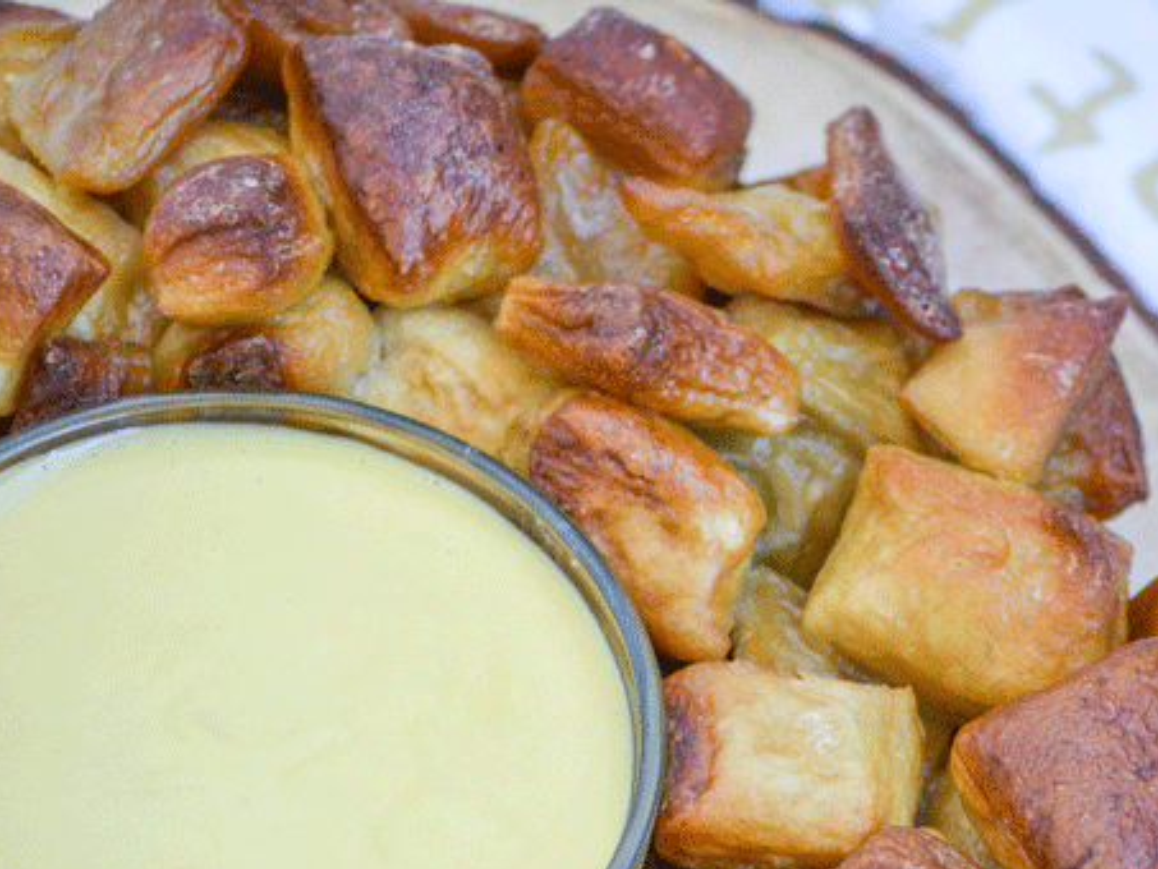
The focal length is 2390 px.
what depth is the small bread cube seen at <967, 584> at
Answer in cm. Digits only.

28.0

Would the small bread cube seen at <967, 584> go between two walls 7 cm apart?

yes

